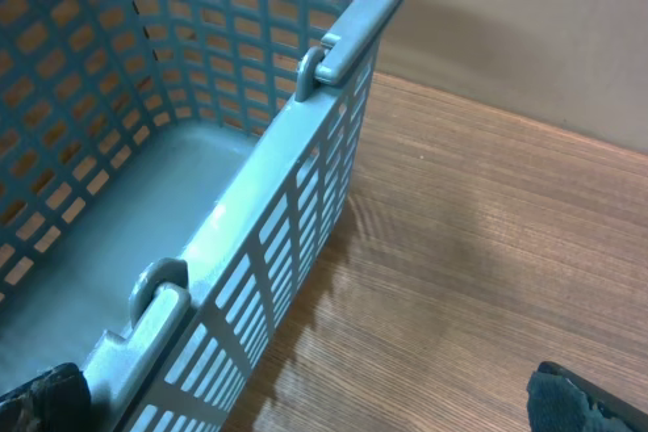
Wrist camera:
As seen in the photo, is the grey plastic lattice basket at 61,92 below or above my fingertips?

In the photo, the grey plastic lattice basket at 61,92 is above the fingertips.

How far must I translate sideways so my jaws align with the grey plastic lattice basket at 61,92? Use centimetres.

Roughly 21.2 centimetres to the left.

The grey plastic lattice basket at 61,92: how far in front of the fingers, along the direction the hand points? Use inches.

12.0 inches more.

